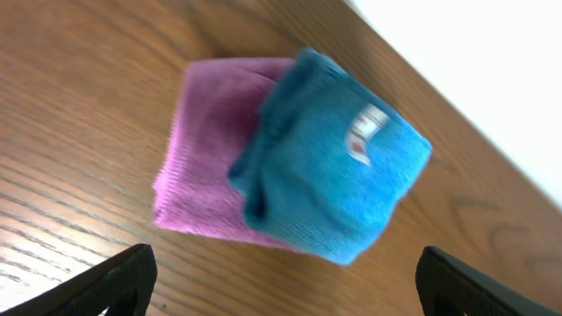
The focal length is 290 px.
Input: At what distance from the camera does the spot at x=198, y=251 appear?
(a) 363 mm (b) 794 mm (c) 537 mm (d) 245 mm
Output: (d) 245 mm
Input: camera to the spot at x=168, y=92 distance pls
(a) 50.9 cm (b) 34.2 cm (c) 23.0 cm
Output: (c) 23.0 cm
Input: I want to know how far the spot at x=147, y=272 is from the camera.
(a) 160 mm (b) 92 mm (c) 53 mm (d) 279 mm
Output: (b) 92 mm
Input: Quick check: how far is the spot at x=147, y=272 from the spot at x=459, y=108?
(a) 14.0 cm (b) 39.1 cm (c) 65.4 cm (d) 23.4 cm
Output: (b) 39.1 cm
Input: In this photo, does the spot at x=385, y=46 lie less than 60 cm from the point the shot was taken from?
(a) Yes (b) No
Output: (a) Yes
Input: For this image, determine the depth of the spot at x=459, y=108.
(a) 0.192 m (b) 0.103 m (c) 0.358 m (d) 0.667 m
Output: (c) 0.358 m
